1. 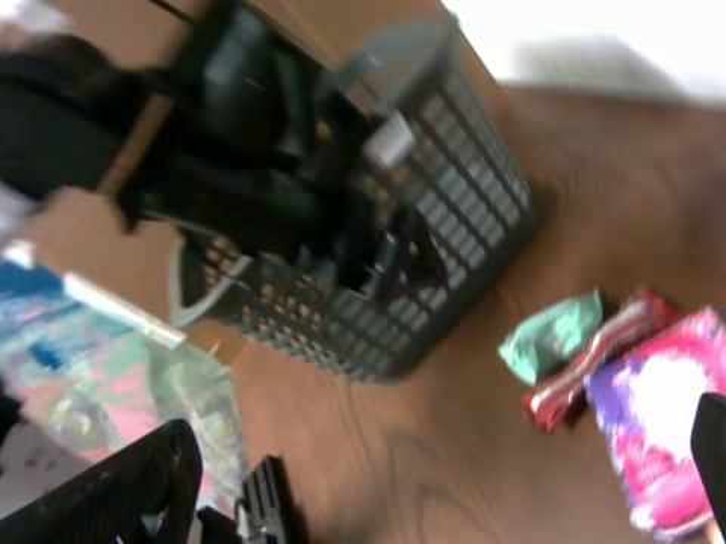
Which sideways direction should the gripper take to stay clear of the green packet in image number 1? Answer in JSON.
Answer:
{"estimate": "left"}
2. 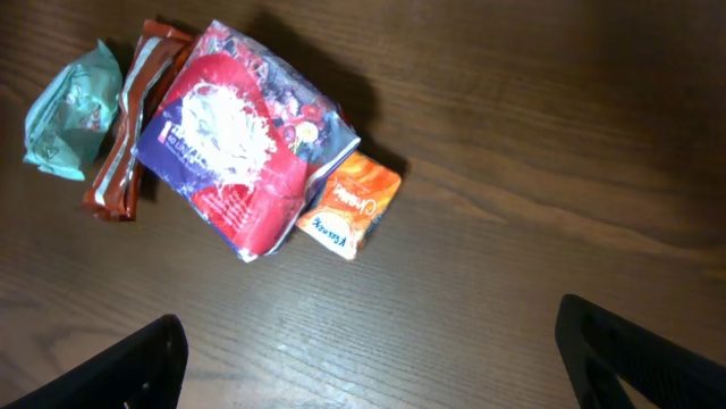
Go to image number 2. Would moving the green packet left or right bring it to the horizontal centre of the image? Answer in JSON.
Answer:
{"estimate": "right"}
